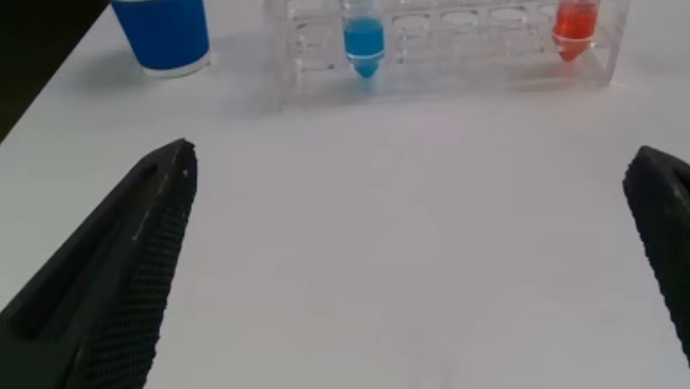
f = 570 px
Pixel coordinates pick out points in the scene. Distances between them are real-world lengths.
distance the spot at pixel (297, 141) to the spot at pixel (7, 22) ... 2548 millimeters
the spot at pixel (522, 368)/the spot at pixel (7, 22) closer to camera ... the spot at pixel (522, 368)
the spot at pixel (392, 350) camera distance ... 260 millimeters
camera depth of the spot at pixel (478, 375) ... 247 millimeters
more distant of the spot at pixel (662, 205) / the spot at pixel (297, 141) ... the spot at pixel (297, 141)
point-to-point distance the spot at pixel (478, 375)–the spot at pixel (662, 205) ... 163 millimeters
